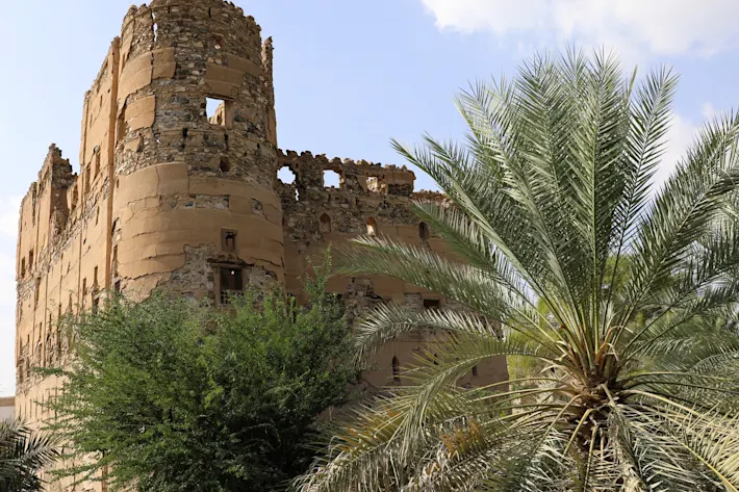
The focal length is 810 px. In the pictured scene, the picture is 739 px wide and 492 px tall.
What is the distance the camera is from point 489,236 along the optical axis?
8161 mm

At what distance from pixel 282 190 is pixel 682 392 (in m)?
12.2

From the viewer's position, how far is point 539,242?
7737mm

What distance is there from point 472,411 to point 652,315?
9.53 ft

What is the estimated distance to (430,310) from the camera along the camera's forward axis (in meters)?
9.20

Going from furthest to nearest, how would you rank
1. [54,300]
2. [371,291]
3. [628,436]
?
[54,300] > [371,291] > [628,436]

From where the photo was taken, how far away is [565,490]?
673 cm

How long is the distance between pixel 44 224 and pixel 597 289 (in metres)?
22.5

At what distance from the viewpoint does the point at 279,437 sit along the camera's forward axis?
35.1 feet

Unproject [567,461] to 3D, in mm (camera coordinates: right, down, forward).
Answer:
(1753, 1906, 7119)

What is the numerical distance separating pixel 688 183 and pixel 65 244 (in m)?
18.3

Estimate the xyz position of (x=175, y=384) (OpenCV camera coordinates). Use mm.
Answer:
(-2475, 1765, 10330)

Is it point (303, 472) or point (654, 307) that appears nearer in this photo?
point (654, 307)

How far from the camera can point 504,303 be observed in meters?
8.23

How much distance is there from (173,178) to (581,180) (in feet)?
32.9

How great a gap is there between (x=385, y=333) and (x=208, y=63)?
31.6 ft

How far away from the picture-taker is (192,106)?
642 inches

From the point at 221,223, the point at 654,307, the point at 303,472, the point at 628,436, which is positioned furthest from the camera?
the point at 221,223

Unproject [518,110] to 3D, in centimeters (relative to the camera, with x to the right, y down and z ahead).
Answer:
(146, -132, 791)

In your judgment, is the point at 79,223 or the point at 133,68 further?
the point at 79,223

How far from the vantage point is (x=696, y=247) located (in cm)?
804

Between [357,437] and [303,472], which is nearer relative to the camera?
[357,437]

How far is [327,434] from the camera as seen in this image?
31.7 feet
